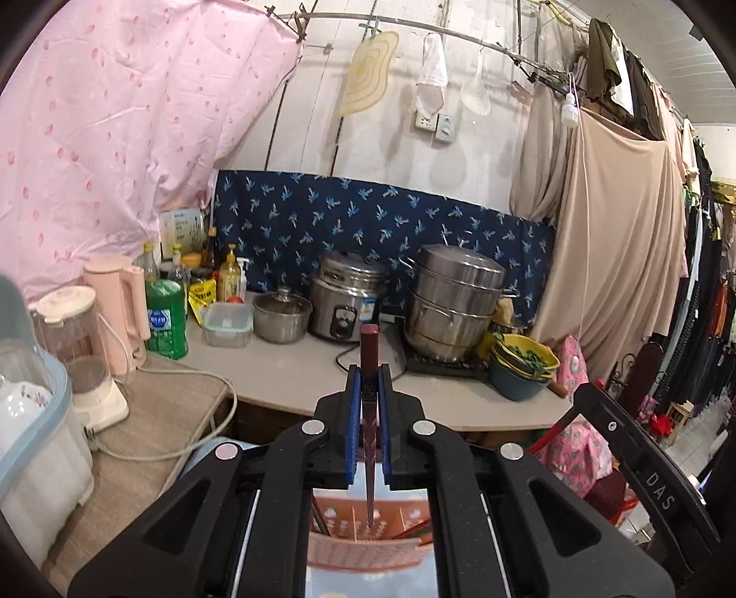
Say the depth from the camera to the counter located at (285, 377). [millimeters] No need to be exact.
That's 672 millimetres.

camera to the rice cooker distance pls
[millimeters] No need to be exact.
Somewhere near 833 millimetres.

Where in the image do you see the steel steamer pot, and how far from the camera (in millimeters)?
(453, 299), 751 millimetres

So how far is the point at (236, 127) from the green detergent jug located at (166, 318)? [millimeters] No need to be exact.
Close to 771 millimetres.

